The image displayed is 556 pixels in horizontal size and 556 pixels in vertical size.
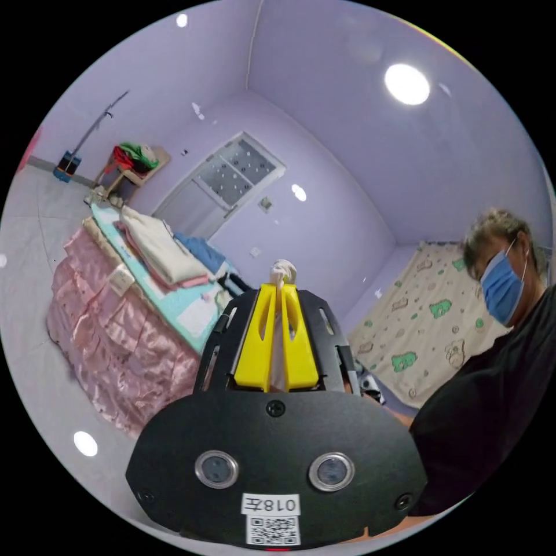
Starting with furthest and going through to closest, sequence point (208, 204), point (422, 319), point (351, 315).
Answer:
1. point (351, 315)
2. point (208, 204)
3. point (422, 319)

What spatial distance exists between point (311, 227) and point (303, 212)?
23.0 centimetres

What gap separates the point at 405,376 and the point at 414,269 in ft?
4.56

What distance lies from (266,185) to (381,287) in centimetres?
213.8

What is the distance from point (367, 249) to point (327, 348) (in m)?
2.62

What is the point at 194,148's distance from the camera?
59.24 inches

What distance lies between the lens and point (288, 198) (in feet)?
6.29

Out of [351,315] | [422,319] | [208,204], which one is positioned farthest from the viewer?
[351,315]

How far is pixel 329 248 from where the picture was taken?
213.7 cm

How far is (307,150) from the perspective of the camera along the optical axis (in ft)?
6.02

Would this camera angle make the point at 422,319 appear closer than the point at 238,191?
Yes

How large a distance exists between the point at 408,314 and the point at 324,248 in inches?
52.60

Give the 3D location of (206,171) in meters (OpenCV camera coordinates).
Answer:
(-0.923, -1.403, 1.646)

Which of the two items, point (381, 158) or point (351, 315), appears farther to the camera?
point (351, 315)

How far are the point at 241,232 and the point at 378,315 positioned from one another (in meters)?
1.97

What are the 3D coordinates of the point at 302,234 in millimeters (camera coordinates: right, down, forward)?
(286, -624, 2030)

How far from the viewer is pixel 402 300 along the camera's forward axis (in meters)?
1.62

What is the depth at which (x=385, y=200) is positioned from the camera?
1877 mm

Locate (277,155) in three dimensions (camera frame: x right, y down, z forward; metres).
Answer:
(-0.035, -1.701, 1.781)

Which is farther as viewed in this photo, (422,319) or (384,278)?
(384,278)

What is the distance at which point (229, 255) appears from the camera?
1.89m

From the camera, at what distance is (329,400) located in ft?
0.16

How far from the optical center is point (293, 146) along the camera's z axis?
179.3 centimetres
